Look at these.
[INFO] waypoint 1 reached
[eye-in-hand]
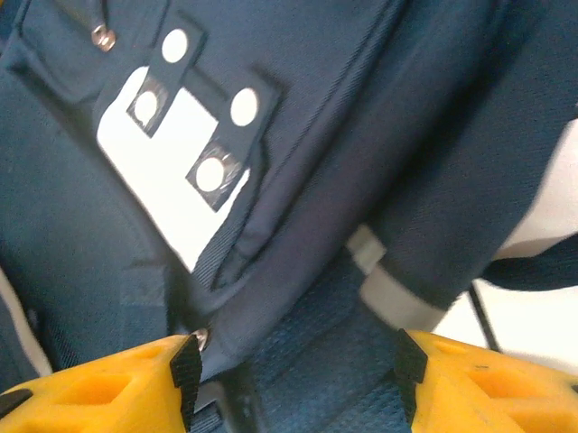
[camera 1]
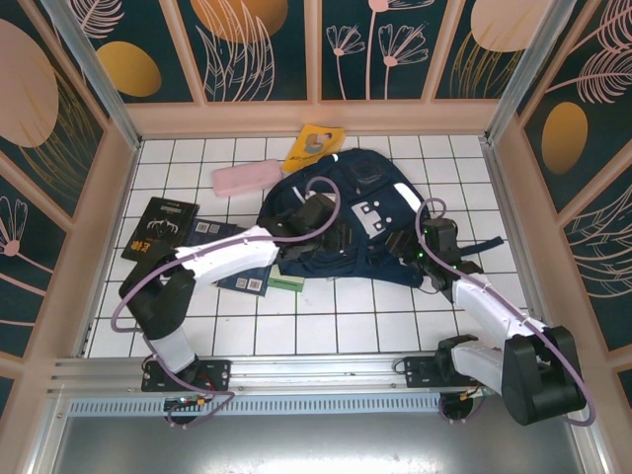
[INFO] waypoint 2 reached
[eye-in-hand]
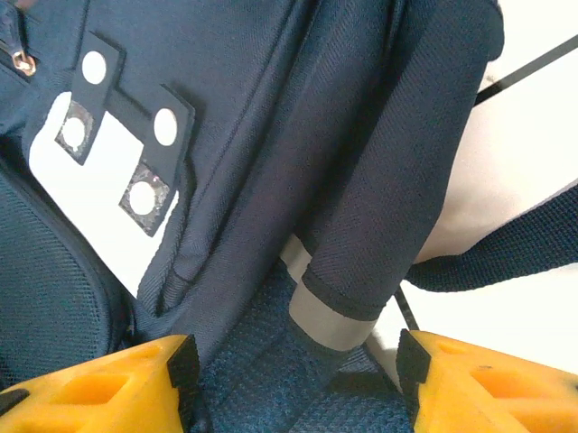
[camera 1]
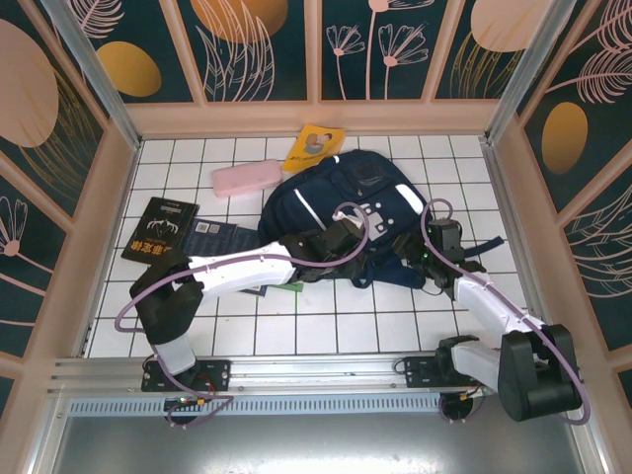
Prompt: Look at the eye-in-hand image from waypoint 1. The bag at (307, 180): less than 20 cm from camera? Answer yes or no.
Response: yes

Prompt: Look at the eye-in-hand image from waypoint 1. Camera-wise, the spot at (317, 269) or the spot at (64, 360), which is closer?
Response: It looks like the spot at (317, 269) is nearer.

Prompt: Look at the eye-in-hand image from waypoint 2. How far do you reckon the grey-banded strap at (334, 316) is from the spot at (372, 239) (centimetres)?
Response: Just about 2.4 cm.

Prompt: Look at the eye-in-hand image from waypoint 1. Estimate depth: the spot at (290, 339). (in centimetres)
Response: It's 13.9 cm away.

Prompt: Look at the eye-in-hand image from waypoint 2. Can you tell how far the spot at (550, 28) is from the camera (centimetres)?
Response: Somewhere near 11.0 cm.

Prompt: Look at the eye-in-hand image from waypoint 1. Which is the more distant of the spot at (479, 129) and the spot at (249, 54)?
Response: The spot at (249, 54) lies farther out.

